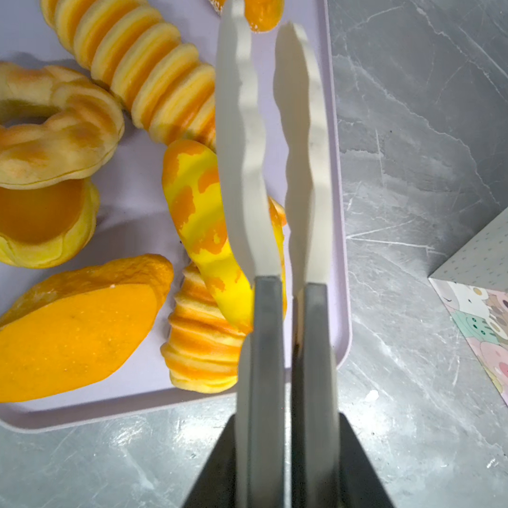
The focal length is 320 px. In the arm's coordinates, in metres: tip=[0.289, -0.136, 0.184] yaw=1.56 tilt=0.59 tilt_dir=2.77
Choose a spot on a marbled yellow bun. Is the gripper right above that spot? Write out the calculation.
Marbled yellow bun: pixel (197, 209)
Spot straight below the gripper: (286, 433)
Offset right in the picture ≈ -0.030 m
Offset up in the picture ≈ 0.080 m
Picture right, in the arm's axes = (cos(yaw), sin(yaw)) = (cos(1.56), sin(1.56)) = (0.011, 1.000)
Picture up, in the arm's axes = (-sin(yaw), cos(yaw)) = (-1.000, 0.011)
Move = offset right * picture right + offset up * picture up = -0.030 * (0.011, 1.000) + 0.080 * (-1.000, 0.011) = (-0.080, -0.029) m
New position = tip + move = (0.289, -0.136) + (-0.080, -0.029) = (0.209, -0.165) m
Length of the move = sqrt((-0.080)^2 + (-0.029)^2) = 0.085 m
Lined up (within 0.02 m)? 0.085 >= 0.02, so no
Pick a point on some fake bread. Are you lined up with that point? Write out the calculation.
Fake bread: pixel (133, 55)
Spot straight below the gripper: (286, 433)
Offset right in the picture ≈ -0.073 m
Offset up in the picture ≈ 0.178 m
Picture right, in the arm's axes = (cos(yaw), sin(yaw)) = (cos(1.56), sin(1.56)) = (0.011, 1.000)
Picture up, in the arm's axes = (-sin(yaw), cos(yaw)) = (-1.000, 0.011)
Move = offset right * picture right + offset up * picture up = -0.073 * (0.011, 1.000) + 0.178 * (-1.000, 0.011) = (-0.179, -0.071) m
New position = tip + move = (0.289, -0.136) + (-0.179, -0.071) = (0.110, -0.207) m
Length of the move = sqrt((-0.179)^2 + (-0.071)^2) = 0.193 m
Lined up (within 0.02 m)? 0.193 >= 0.02, so no
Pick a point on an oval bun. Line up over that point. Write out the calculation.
Oval bun: pixel (64, 330)
Spot straight below the gripper: (286, 433)
Offset right in the picture ≈ -0.104 m
Offset up in the picture ≈ 0.015 m
Picture right, in the arm's axes = (cos(yaw), sin(yaw)) = (cos(1.56), sin(1.56)) = (0.011, 1.000)
Picture up, in the arm's axes = (-sin(yaw), cos(yaw)) = (-1.000, 0.011)
Move = offset right * picture right + offset up * picture up = -0.104 * (0.011, 1.000) + 0.015 * (-1.000, 0.011) = (-0.016, -0.104) m
New position = tip + move = (0.289, -0.136) + (-0.016, -0.104) = (0.273, -0.240) m
Length of the move = sqrt((-0.016)^2 + (-0.104)^2) = 0.105 m
Lined up before the move (within 0.02 m)? 0.105 >= 0.02, so no
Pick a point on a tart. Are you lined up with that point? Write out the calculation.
Tart: pixel (23, 224)
Spot straight below the gripper: (286, 433)
Offset right in the picture ≈ -0.122 m
Offset up in the picture ≈ 0.071 m
Picture right, in the arm's axes = (cos(yaw), sin(yaw)) = (cos(1.56), sin(1.56)) = (0.011, 1.000)
Picture up, in the arm's axes = (-sin(yaw), cos(yaw)) = (-1.000, 0.011)
Move = offset right * picture right + offset up * picture up = -0.122 * (0.011, 1.000) + 0.071 * (-1.000, 0.011) = (-0.072, -0.121) m
New position = tip + move = (0.289, -0.136) + (-0.072, -0.121) = (0.217, -0.257) m
Length of the move = sqrt((-0.072)^2 + (-0.121)^2) = 0.141 m
Lined up (within 0.02 m)? 0.141 >= 0.02, so no
